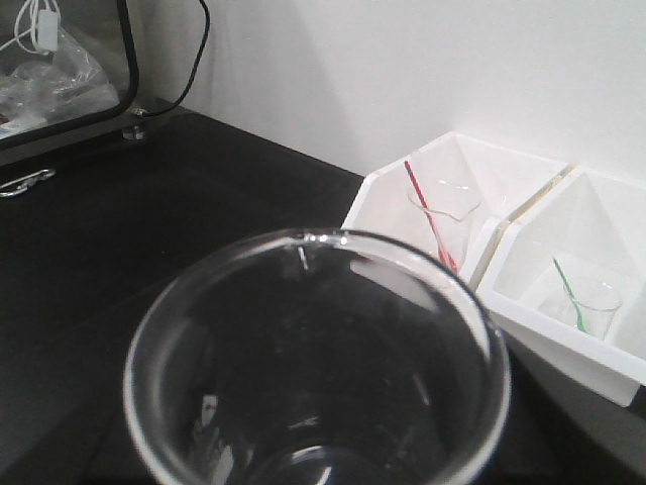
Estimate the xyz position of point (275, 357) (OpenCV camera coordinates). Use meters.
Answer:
(-0.010, 0.029, 0.111)

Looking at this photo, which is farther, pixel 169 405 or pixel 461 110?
pixel 461 110

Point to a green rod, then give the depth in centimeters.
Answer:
(579, 314), 49.4 centimeters

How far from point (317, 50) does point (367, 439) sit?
0.738 meters

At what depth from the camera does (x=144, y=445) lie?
7.6cm

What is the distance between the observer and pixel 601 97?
55.7 cm

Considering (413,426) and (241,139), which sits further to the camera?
(241,139)

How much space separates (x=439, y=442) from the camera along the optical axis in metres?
0.096

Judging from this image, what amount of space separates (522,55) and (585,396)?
591 millimetres

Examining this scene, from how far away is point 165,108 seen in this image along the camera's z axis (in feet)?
3.215

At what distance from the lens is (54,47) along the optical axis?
0.773 metres

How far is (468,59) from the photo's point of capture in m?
0.632

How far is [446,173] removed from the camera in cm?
63.9

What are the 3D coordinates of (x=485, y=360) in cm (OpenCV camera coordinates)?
(2.9, 2.4, 9.0)

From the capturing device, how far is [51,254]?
2.019ft

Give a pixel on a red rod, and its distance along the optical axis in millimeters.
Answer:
(418, 186), 558 millimeters

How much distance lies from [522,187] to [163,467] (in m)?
0.621

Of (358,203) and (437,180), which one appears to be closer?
(358,203)

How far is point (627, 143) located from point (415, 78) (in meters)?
0.271
